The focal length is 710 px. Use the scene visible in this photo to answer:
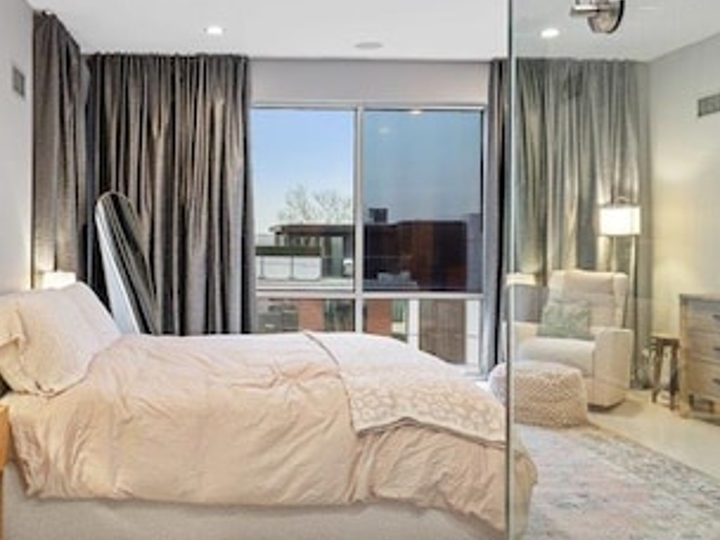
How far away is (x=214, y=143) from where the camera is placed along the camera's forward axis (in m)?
5.25

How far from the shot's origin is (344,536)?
9.18 feet

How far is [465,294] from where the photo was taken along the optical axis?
5993 mm

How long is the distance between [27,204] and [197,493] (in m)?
2.28

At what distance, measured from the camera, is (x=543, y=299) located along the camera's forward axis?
60.1 inches

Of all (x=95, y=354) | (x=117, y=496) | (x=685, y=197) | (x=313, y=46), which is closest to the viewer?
(x=685, y=197)

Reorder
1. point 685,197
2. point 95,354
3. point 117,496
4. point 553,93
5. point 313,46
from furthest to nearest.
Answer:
1. point 313,46
2. point 95,354
3. point 117,496
4. point 553,93
5. point 685,197

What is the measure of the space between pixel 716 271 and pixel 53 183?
12.8 feet

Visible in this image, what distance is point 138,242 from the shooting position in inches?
188

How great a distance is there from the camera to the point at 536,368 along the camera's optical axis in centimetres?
156

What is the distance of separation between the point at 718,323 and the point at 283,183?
469 centimetres

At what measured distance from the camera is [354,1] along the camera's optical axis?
163 inches

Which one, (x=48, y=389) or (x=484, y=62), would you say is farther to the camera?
(x=484, y=62)

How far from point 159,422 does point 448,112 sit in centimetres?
405

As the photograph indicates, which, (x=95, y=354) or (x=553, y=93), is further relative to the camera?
(x=95, y=354)

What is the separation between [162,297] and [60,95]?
1.68 m

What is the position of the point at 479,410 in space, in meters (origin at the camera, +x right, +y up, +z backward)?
(0.43, -0.54, -2.85)

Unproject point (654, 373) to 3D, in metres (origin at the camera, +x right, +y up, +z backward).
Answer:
(0.48, -0.17, -1.30)

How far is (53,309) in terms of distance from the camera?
116 inches

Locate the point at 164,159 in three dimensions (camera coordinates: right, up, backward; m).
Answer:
(-1.50, 0.84, -5.18)

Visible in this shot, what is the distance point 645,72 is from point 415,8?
323cm

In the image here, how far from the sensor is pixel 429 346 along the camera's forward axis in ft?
19.6

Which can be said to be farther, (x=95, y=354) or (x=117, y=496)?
(x=95, y=354)
